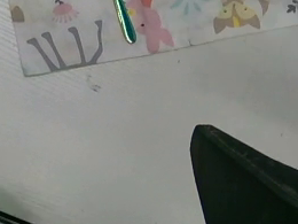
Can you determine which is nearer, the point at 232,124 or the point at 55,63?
the point at 55,63

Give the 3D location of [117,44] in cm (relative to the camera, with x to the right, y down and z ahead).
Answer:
(-3.0, -6.4, 42.2)

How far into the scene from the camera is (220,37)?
0.45m

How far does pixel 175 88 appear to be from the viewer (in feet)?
1.46

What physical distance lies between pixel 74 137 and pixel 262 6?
22.7 cm

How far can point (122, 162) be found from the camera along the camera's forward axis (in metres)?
0.43

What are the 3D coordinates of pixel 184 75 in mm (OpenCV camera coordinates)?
(34, -36, 446)

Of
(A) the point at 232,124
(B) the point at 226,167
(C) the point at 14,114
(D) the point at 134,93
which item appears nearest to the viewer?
(B) the point at 226,167

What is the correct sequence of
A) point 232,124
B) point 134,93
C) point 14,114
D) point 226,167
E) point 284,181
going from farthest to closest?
1. point 232,124
2. point 134,93
3. point 14,114
4. point 226,167
5. point 284,181

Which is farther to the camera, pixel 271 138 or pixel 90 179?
pixel 271 138

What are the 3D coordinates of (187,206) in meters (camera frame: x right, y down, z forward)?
(0.036, 0.091, 0.454)

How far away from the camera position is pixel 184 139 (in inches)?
17.69

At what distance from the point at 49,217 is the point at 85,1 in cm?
20.4

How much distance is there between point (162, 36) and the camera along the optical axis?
435 millimetres

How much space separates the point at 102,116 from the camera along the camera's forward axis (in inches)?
16.67

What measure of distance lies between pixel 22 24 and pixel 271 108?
0.854 feet

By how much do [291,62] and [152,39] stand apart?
0.15 metres

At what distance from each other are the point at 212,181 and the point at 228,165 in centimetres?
1.5

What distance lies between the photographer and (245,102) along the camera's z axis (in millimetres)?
467

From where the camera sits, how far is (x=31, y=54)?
1.304ft

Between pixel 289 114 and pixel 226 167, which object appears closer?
pixel 226 167

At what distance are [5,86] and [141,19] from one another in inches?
5.65

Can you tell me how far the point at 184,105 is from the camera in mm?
447
